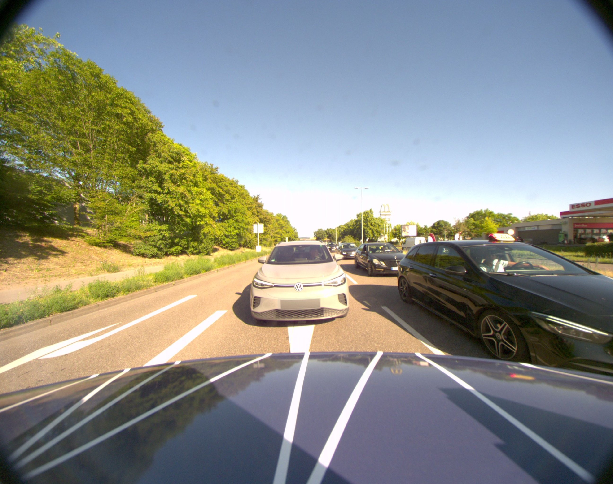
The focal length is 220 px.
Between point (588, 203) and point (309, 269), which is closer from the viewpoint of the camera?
point (309, 269)

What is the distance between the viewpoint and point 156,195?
1425 cm

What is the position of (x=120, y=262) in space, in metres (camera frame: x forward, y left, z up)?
(12.26, 10.69, -1.05)

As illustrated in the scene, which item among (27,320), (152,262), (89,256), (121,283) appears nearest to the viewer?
(27,320)

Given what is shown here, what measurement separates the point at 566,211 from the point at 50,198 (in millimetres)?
59040

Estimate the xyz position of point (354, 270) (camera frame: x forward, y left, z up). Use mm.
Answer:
(12656, -2751, -1503)

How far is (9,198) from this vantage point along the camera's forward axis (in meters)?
9.70

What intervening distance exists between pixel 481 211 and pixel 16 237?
8405 centimetres

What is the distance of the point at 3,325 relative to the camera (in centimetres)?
385

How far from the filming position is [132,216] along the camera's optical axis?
16473 mm

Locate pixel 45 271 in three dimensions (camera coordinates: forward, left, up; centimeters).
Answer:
(886, 1080, -113)

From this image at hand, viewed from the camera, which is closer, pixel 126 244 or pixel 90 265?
pixel 90 265

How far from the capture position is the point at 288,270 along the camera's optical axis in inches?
180

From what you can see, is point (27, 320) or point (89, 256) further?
point (89, 256)

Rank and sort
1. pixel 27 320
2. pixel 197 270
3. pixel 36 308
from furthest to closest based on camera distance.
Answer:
pixel 197 270 → pixel 36 308 → pixel 27 320

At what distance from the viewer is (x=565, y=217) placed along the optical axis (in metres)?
35.4

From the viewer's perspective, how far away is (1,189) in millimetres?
9563

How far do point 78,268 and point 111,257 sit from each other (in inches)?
97.1

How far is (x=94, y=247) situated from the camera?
1274 centimetres

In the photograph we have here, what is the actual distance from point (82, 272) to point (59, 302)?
21.5 ft

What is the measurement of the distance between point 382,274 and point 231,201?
26.6 metres

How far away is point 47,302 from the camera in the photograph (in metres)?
5.76

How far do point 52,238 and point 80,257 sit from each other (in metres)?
2.47
